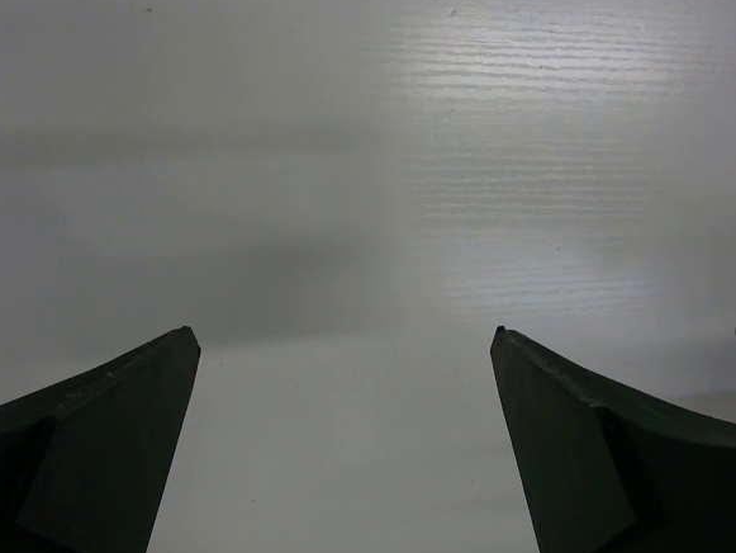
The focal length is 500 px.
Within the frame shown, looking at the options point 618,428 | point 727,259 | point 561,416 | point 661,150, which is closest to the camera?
point 618,428

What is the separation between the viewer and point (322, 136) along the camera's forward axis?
0.690 ft

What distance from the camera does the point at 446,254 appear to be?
0.237 m

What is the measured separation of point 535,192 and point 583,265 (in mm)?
48

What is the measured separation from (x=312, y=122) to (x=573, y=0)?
116 mm

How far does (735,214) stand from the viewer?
24.2cm

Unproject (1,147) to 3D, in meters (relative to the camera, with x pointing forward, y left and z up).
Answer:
(0.201, 0.151, 0.053)

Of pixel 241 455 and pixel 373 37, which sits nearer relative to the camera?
pixel 373 37

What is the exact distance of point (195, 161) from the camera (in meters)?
0.210

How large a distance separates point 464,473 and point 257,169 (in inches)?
8.30

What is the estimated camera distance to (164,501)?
0.285 m

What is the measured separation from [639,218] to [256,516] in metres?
0.268

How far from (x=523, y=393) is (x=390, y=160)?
12.9 cm

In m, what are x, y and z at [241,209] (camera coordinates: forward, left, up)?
(0.220, 0.056, 0.029)

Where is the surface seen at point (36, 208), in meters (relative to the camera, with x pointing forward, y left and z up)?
(0.212, 0.144, 0.029)

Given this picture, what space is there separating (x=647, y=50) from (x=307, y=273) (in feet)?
0.577

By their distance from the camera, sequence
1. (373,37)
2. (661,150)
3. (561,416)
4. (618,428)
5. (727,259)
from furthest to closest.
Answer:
(727,259), (661,150), (373,37), (561,416), (618,428)

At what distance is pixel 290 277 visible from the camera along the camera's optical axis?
0.235 meters

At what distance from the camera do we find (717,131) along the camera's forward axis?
0.224 m

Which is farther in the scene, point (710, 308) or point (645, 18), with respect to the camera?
point (710, 308)

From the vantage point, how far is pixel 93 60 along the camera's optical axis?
0.629 ft

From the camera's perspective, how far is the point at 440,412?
0.902 ft
